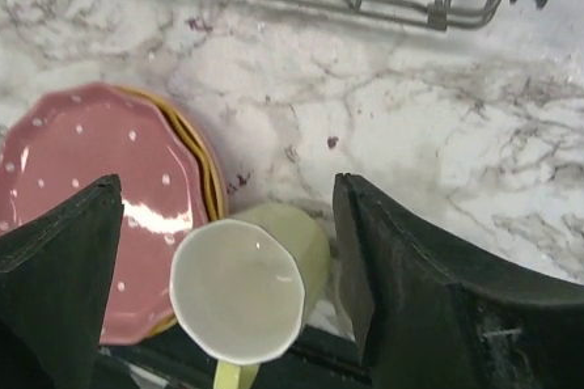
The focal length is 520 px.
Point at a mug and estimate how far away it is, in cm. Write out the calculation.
Pixel: (250, 271)
Edges: (194, 340), (307, 214)
Apparent size = √((307 - 194)² + (340 - 214)²) = 169 px
Actual size ≈ 11.3 cm
Distance = focal length × actual size / apparent size = 520 × 11.3 / 169 = 34.8 cm
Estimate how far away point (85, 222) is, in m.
0.114
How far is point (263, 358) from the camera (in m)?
0.282
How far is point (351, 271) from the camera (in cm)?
12.8
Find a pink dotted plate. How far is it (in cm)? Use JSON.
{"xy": [84, 134], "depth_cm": 40.6}
